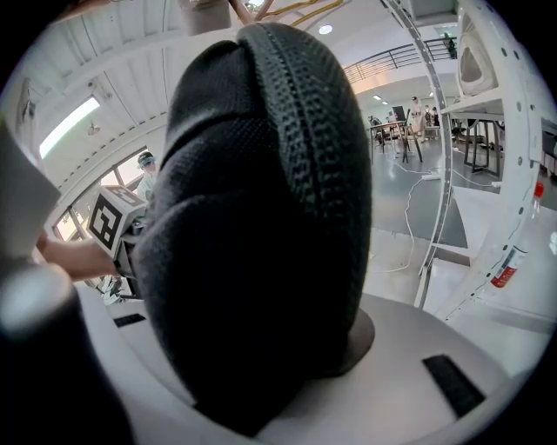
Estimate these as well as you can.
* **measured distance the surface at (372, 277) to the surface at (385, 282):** 4 in
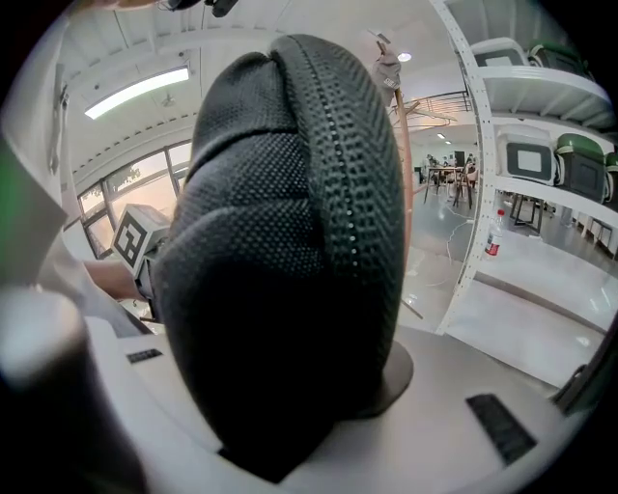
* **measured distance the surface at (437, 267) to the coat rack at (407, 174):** 43 in
